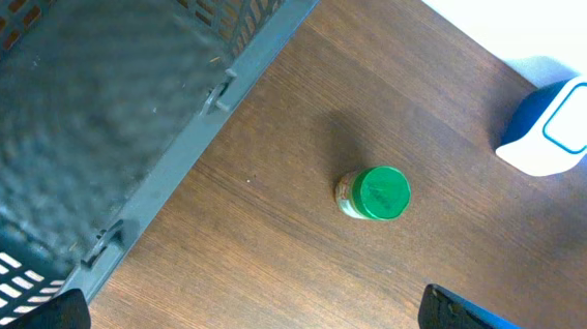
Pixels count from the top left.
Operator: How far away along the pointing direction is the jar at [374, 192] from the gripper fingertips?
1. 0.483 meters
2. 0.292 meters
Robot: 2.
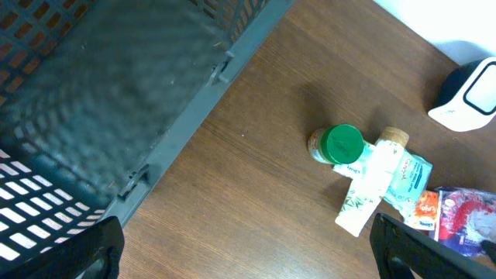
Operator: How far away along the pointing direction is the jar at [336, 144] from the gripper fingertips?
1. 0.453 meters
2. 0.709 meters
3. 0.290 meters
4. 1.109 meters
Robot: 3.
